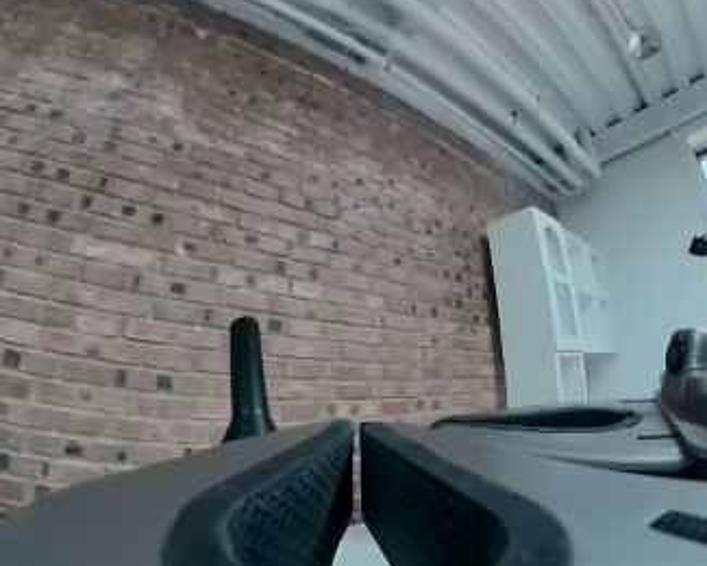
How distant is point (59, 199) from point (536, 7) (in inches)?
91.80

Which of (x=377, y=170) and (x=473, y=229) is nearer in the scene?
(x=377, y=170)

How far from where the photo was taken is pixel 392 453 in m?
0.093

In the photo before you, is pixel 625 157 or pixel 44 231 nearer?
pixel 44 231

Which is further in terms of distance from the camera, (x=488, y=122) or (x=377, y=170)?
(x=488, y=122)

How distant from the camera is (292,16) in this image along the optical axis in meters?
1.081

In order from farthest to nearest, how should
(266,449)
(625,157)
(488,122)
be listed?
(625,157)
(488,122)
(266,449)

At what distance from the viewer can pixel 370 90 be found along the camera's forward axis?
4.803 feet

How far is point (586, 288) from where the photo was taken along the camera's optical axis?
163.3 centimetres

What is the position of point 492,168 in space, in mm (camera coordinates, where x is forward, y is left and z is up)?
(2013, -930, 754)

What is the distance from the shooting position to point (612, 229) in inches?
84.66

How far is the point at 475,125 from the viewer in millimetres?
1755

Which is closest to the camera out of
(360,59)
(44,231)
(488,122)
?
(44,231)

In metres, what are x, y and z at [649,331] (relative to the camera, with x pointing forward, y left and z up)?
(1.843, -2.064, -0.371)

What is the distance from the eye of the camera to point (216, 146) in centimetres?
92.3

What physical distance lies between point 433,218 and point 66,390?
1.449m

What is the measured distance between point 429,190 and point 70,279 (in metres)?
1.422

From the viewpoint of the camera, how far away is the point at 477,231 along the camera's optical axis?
1665 mm

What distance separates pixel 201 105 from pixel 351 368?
977 millimetres

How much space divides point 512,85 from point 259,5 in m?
1.298

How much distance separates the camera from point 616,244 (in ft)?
6.924

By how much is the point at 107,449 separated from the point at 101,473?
5.7 centimetres

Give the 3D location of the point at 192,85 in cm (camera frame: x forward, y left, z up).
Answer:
(91.2, 53.4, 64.7)
